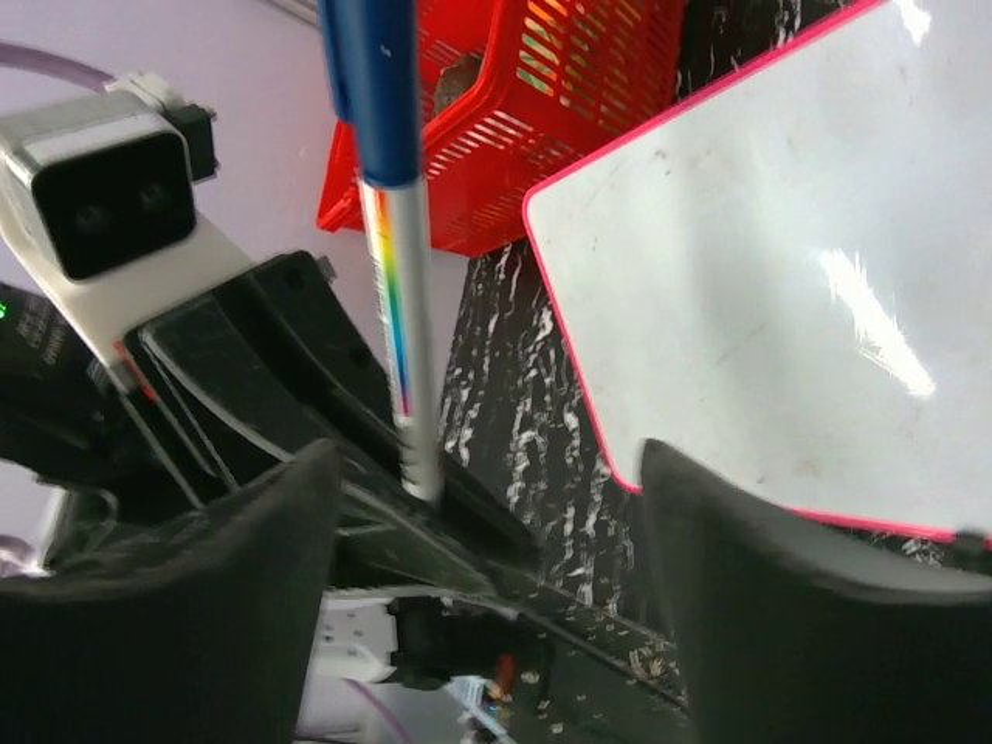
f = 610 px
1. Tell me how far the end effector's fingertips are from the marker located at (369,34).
0.096 m
